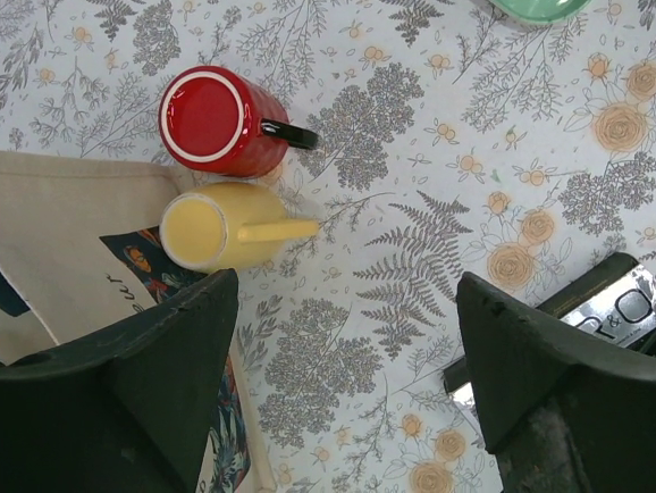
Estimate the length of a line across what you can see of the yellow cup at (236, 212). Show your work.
Real size ≈ 7.1 cm
Edge pixels: (233, 182), (244, 268)
Apparent size = √((244 − 233)² + (268 − 182)²) = 87 px
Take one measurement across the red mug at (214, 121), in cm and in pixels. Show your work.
Real size ≈ 11.2 cm
Edge pixels: (165, 94), (281, 159)
Apparent size = √((281 − 165)² + (159 − 94)²) = 133 px
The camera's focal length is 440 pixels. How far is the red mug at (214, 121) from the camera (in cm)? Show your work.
Distance = focal length × real size / apparent size = 440 × 11.2 / 133 = 37.1 cm
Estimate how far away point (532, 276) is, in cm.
38.7
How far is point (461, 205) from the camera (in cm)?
39.5
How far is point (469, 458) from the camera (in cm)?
40.5
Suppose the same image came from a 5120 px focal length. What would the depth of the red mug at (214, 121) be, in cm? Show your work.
Distance = focal length × real size / apparent size = 5120 × 11.2 / 133 = 431.2 cm
